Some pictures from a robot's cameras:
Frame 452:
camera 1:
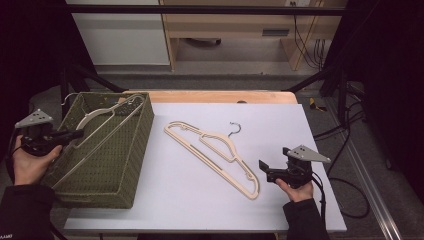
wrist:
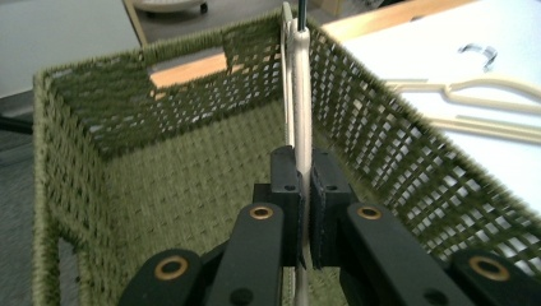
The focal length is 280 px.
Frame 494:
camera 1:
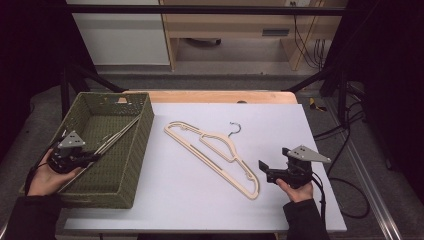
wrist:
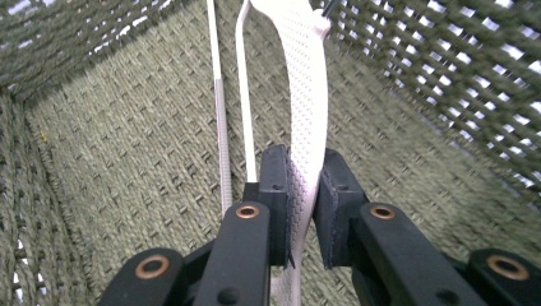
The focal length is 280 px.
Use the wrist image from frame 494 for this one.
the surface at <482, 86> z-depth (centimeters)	15
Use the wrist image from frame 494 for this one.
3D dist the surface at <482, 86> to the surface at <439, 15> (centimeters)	4
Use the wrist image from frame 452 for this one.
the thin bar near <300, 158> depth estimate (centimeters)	9
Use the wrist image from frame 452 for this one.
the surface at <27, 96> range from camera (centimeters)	123
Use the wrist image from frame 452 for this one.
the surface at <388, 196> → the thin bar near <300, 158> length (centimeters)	21
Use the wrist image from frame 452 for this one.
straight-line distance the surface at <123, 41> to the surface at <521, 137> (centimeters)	142
